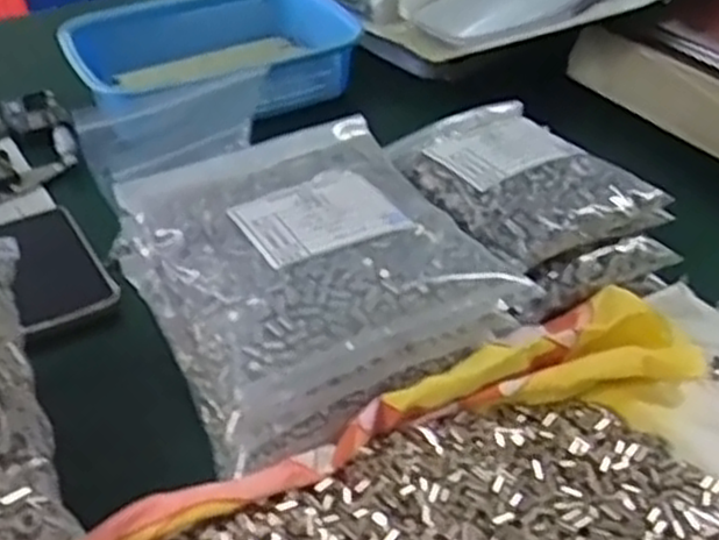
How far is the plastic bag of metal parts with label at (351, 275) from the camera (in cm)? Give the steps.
Endpoints: (208, 439), (535, 285)
Actual span ≈ 23.9 cm
Apparent span = √((535 − 208)² + (439 − 285)²) = 361 px
Focal length ≈ 860 px
Distance = focal length × actual span ÷ apparent span = 860 × 23.9 ÷ 361 = 56.9 cm
